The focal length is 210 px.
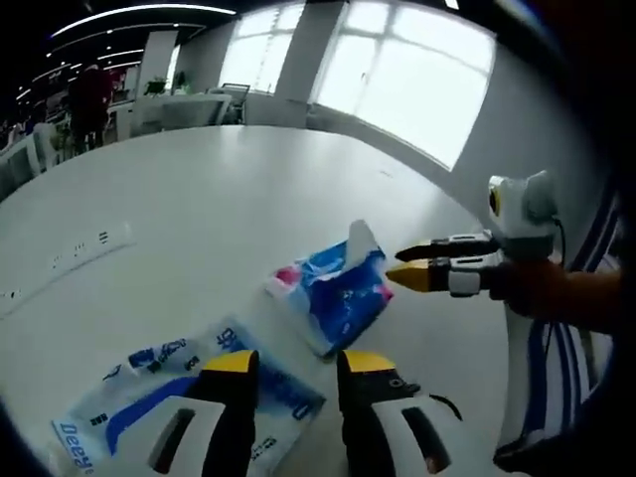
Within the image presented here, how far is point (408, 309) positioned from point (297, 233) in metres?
0.189

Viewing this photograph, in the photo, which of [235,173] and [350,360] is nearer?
[350,360]

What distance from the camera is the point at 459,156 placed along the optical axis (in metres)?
1.416

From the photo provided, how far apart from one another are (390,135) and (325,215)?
6.774 ft

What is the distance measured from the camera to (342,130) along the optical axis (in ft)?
7.197

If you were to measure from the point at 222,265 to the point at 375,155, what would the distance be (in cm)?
95.2

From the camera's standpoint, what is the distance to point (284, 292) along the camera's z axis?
19.7cm

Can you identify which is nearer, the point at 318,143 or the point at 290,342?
the point at 290,342

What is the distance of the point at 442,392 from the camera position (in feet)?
0.549

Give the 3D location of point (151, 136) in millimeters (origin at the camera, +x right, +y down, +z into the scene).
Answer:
(-567, -419, 518)

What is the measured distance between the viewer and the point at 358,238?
21.9cm

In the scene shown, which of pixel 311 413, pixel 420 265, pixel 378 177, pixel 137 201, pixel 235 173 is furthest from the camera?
pixel 378 177

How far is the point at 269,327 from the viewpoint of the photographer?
0.189 metres

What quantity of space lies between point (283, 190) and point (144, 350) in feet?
1.132

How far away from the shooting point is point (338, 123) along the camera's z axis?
7.207ft

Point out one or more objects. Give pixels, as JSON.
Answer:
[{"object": "blue-printed plastic bag", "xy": [139, 409]}]

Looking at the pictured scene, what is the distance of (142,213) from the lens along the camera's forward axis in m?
0.247

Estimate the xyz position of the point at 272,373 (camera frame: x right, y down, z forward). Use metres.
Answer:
(-0.027, 0.092, 0.141)
